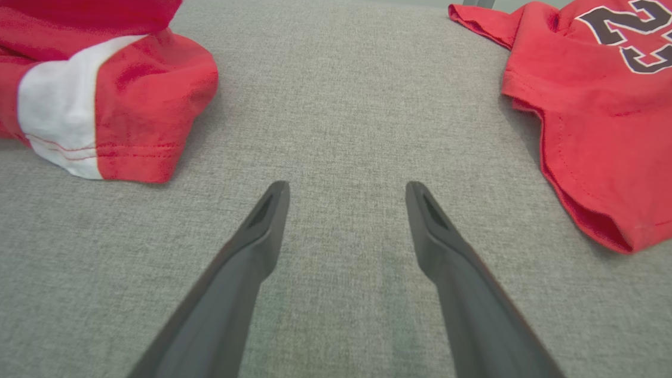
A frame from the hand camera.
**distance from camera to point x=444, y=251?**
8.1 centimeters

**Between point x=444, y=251 and the jersey near x=625, y=117, what's the distance?**
17.9 centimeters

**Work out how far point x=356, y=337 is from point x=165, y=210.**
10.1 centimeters

**Compare the depth of point x=367, y=316 and the jersey near x=625, y=117. Which is farther?**
The jersey near x=625, y=117

